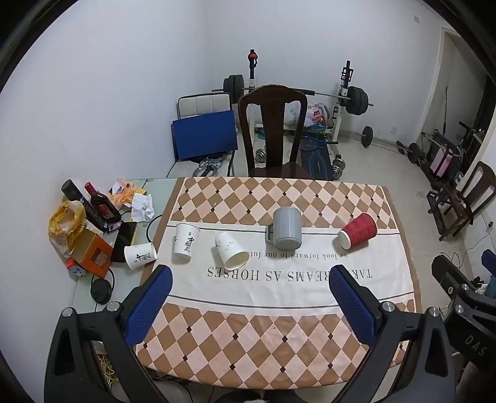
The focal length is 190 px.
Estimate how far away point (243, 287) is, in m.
0.473
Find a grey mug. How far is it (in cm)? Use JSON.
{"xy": [287, 228], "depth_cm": 49.1}
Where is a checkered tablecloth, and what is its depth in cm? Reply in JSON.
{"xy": [279, 338], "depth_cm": 38.4}
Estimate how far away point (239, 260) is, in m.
0.502
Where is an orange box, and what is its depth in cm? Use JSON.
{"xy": [90, 253], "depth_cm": 41.4}
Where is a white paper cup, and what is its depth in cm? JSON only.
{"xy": [231, 250], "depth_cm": 46.8}
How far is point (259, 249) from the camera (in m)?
0.539
